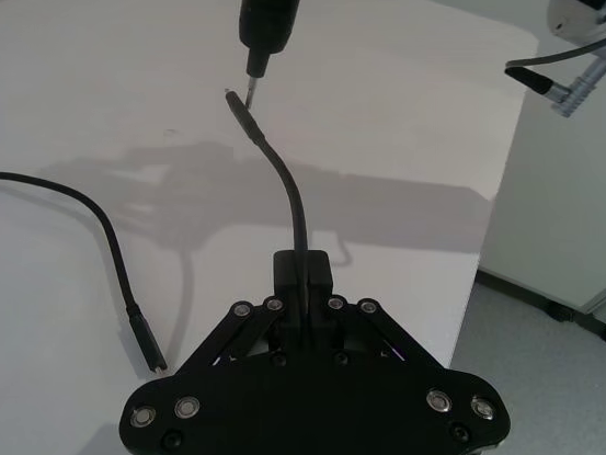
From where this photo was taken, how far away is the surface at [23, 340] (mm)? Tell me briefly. Close to 201 mm.
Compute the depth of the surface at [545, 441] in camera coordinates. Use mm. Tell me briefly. 856 mm or so.
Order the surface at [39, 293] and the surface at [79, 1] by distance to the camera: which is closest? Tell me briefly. The surface at [39, 293], it seems.
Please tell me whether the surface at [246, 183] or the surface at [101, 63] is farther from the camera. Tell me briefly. Farther: the surface at [101, 63]
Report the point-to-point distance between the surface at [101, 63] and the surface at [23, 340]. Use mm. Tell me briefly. Estimated: 280 mm.
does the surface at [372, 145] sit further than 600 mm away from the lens no
